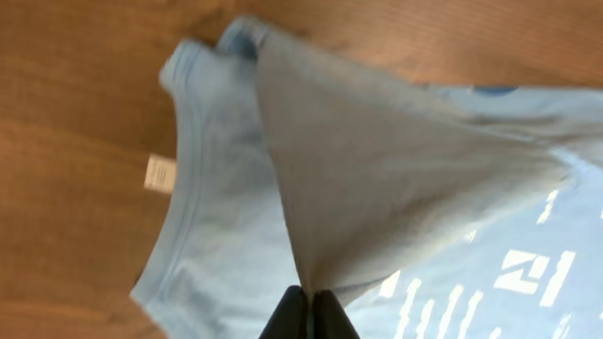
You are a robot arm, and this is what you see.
### With the gripper opened to 1 centimetre, will the small white label at (161,173) fit between the fingers? (yes/no)
No

### please estimate depth for the small white label at (161,173)
Roughly is fine. Write numbers in words.
Twenty-eight centimetres

